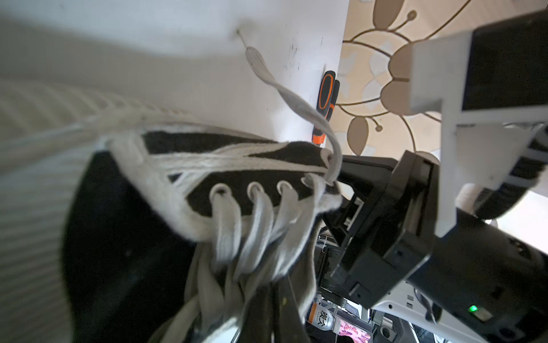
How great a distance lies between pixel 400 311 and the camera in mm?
297

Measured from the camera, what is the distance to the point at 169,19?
0.073 m

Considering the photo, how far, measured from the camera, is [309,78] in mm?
269

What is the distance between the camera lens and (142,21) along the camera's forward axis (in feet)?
0.212

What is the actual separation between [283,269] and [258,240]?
1.5 cm

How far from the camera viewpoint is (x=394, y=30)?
1.372 ft

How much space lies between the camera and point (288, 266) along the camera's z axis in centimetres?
7.8

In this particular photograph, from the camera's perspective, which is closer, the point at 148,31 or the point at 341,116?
the point at 148,31

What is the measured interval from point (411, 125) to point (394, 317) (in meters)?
0.400

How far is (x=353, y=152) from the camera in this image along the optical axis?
57.2 centimetres

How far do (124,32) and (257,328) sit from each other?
9.8cm

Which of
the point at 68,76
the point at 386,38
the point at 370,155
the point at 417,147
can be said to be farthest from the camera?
the point at 370,155

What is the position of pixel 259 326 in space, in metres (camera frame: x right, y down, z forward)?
(-0.005, 0.047, 0.061)

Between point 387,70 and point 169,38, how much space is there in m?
0.520

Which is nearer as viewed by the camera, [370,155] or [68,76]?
[68,76]

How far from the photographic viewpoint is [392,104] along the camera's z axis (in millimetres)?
478

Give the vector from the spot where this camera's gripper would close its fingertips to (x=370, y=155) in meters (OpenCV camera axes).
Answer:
(0.282, -0.094, 0.457)

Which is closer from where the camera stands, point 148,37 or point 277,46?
point 148,37

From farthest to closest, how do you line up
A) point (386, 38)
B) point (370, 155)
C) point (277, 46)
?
1. point (370, 155)
2. point (386, 38)
3. point (277, 46)

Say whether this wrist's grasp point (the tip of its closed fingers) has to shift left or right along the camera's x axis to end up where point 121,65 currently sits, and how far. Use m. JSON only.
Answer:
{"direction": "left", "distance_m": 0.050}

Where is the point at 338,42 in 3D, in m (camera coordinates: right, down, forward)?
(0.127, -0.235, 0.373)

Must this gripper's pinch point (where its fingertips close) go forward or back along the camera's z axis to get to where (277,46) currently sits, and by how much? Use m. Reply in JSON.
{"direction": "forward", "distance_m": 0.068}

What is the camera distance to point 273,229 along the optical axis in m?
0.083

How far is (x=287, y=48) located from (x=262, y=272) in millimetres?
182

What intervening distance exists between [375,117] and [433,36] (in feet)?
0.597

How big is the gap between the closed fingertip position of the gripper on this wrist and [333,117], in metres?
0.530

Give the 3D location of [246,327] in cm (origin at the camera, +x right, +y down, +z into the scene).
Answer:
(-0.9, 4.8, 6.3)
